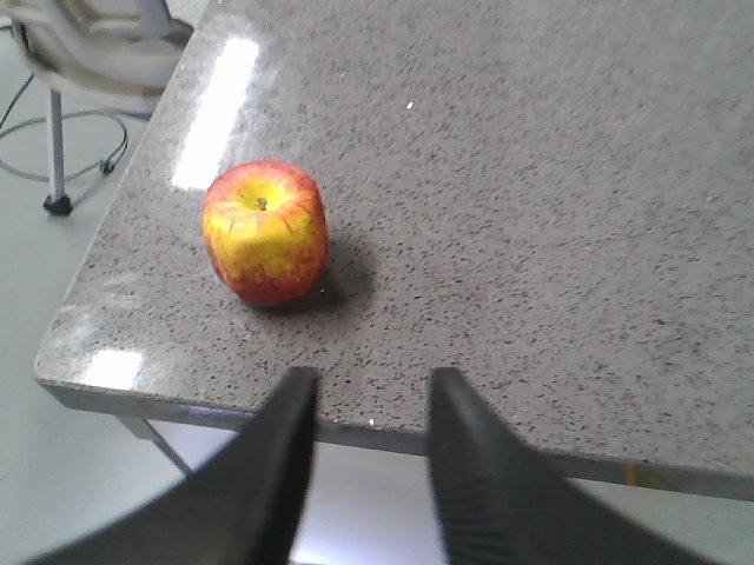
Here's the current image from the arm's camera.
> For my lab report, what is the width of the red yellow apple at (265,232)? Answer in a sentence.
The true width of the red yellow apple at (265,232) is 0.062 meters.
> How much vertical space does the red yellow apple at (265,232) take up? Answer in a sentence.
As it sits, the red yellow apple at (265,232) is 0.067 meters tall.
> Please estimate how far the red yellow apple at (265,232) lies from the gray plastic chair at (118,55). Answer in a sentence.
The gray plastic chair at (118,55) lies at a distance from the red yellow apple at (265,232) of about 0.713 meters.
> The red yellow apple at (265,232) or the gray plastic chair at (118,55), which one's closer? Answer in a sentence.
Measured from the camera, the closer of the gray plastic chair at (118,55) and the red yellow apple at (265,232) is the red yellow apple.
